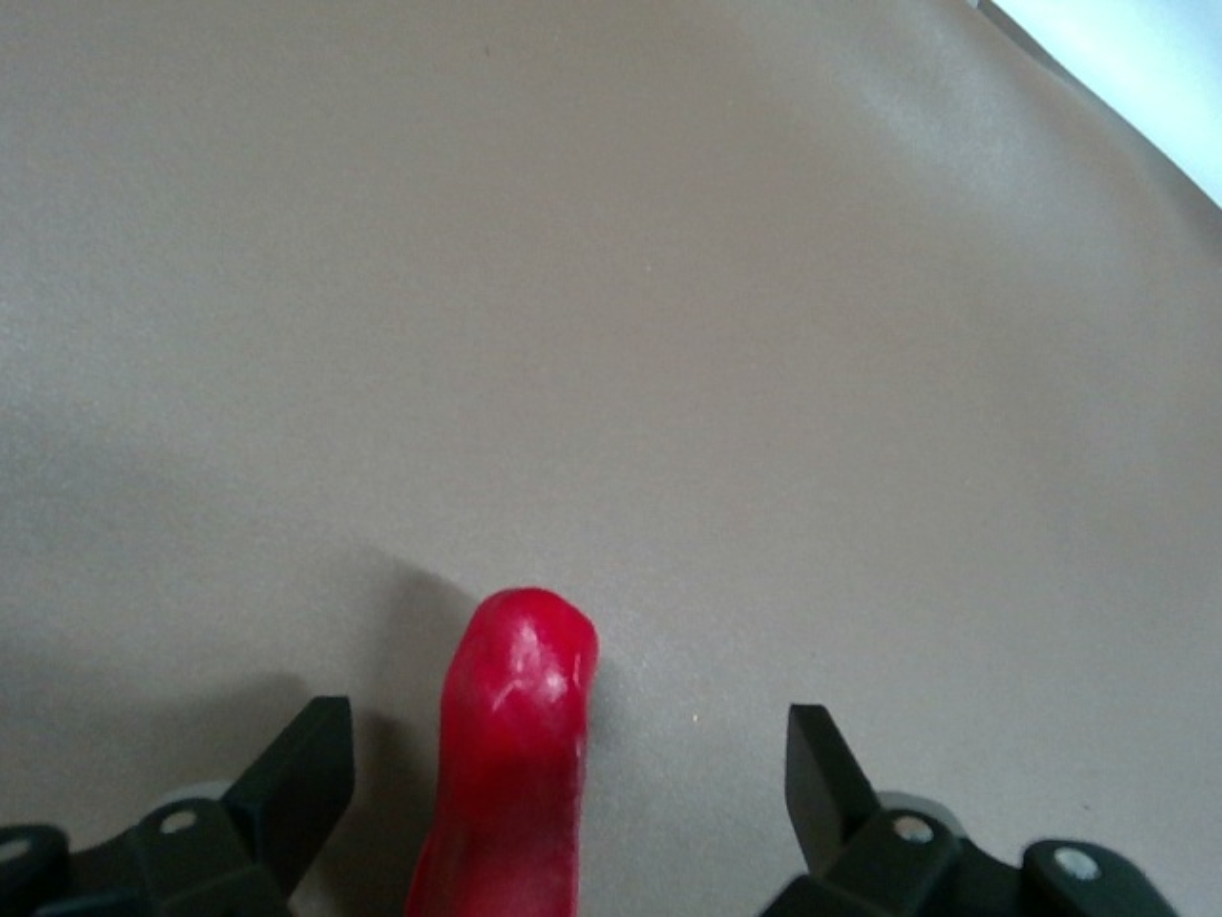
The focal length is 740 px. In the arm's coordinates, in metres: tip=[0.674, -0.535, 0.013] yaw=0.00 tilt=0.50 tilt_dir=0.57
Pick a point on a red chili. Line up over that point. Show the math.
Red chili: pixel (499, 858)
Where the gripper would land: (570, 746)
Offset right in the image ~ -0.022 m
Offset up in the image ~ -0.014 m
Image right, in the arm's axes = (cos(yaw), sin(yaw)) = (cos(0.00), sin(0.00)) = (1.000, 0.000)
Image up, in the arm's axes = (-sin(yaw), cos(yaw)) = (0.000, 1.000)
Move = offset right * image right + offset up * image up = -0.022 * (1.000, 0.000) + (-0.014) * (0.000, 1.000) = (-0.022, -0.014) m
Goal = tip + move = (0.674, -0.535) + (-0.022, -0.014) = (0.652, -0.549) m
Distance to move = sqrt((-0.022)**2 + (-0.014)**2) = 0.026 m
Lined up already (within 0.02 m)? 0.026 >= 0.02, so no
